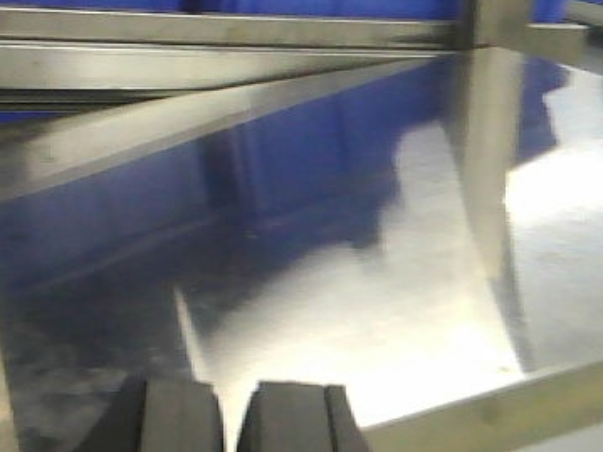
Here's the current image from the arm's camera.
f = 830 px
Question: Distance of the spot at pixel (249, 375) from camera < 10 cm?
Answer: No.

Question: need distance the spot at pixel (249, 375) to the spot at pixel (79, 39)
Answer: Around 462 mm, point to point.

